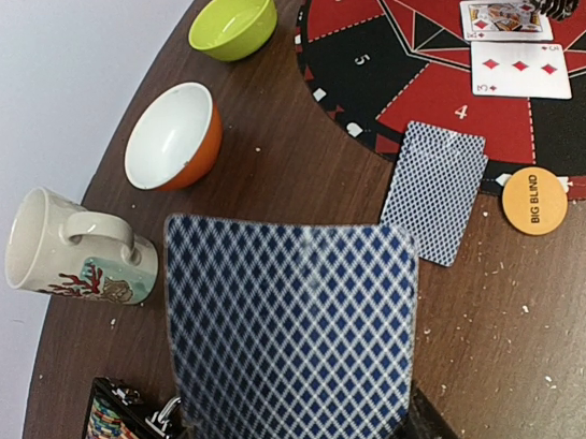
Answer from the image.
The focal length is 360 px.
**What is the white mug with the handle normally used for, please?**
Drinking hot beverages

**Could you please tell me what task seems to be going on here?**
The gripper seems to be handling playing cards for a card game on a table.

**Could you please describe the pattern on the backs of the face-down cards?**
A blue and white diamond lattice

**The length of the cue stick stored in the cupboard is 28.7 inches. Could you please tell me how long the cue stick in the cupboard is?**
28.7 inches

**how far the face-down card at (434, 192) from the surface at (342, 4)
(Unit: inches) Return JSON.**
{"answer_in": 10.1}

